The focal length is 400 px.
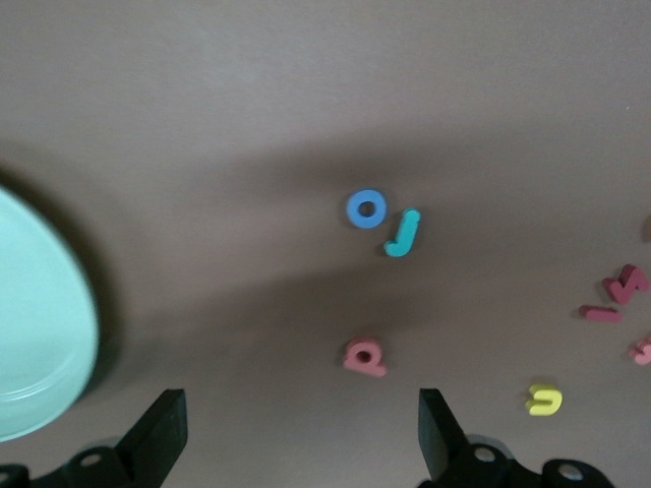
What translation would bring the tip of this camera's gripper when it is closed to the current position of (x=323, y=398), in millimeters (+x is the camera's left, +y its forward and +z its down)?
(-7, 136, 52)

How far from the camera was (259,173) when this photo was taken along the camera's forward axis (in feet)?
0.806

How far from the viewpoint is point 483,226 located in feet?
0.868

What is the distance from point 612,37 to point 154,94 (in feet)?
0.893

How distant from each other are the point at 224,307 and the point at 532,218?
0.219 meters

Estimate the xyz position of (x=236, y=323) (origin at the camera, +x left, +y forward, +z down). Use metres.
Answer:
(0.065, 0.277, 0.053)

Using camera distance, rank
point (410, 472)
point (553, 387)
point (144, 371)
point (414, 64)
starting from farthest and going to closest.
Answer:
point (410, 472) > point (553, 387) > point (144, 371) > point (414, 64)

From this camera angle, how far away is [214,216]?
0.252m

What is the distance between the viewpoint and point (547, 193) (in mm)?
260

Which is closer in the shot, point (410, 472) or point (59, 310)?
point (59, 310)

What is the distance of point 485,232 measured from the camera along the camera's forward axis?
26.6 cm

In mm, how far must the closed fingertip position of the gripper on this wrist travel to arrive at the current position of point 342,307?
117

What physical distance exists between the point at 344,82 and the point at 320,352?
0.600 ft

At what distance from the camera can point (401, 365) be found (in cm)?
29.5

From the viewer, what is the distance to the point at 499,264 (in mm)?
274

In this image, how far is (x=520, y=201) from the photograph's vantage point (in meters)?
0.261

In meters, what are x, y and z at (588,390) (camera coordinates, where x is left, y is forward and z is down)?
(-0.208, 0.313, 0.114)

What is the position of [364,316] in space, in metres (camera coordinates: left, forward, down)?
(-0.026, 0.281, 0.049)

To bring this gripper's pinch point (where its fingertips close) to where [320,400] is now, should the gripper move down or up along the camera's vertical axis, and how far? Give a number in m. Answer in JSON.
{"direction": "down", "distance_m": 0.054}

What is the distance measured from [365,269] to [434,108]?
11.2cm

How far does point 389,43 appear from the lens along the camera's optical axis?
227 millimetres

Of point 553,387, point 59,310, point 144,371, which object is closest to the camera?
point 59,310

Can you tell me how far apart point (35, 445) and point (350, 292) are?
269 mm

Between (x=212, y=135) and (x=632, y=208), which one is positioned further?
(x=632, y=208)

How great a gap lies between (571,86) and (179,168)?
0.245 metres

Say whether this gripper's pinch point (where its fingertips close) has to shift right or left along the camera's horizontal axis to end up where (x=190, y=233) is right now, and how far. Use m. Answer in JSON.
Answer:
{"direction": "left", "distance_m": 0.079}

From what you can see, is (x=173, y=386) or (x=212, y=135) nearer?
(x=212, y=135)
